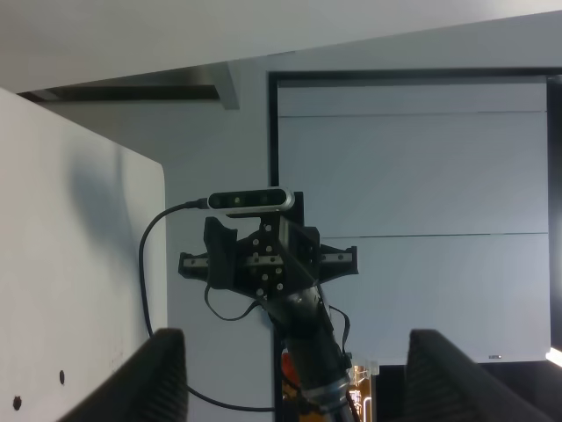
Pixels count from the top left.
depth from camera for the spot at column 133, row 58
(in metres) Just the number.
0.525
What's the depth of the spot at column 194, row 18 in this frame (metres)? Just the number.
0.456
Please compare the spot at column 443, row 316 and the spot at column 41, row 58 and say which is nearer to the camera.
spot at column 41, row 58
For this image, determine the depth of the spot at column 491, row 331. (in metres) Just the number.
1.724
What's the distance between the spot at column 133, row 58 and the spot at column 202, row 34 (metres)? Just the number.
0.084
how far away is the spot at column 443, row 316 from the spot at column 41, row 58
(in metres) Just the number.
1.486
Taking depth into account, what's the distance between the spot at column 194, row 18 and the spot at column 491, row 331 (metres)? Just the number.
1.563
